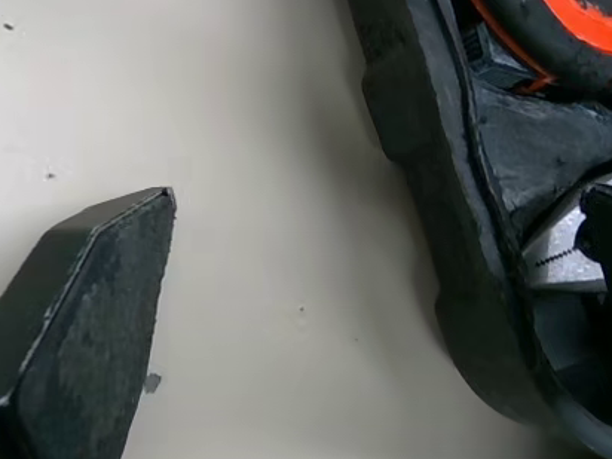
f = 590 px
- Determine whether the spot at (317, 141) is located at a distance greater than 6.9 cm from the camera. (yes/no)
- yes
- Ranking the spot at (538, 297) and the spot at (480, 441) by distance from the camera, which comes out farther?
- the spot at (480, 441)
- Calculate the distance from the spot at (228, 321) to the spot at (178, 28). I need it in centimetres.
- ~5.4 cm
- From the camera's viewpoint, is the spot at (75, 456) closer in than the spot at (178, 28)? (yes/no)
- yes
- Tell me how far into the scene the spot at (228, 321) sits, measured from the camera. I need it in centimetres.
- ~10.5 cm
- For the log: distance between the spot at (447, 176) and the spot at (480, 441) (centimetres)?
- ~6.0 cm
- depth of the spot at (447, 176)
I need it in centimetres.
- ~9.5 cm
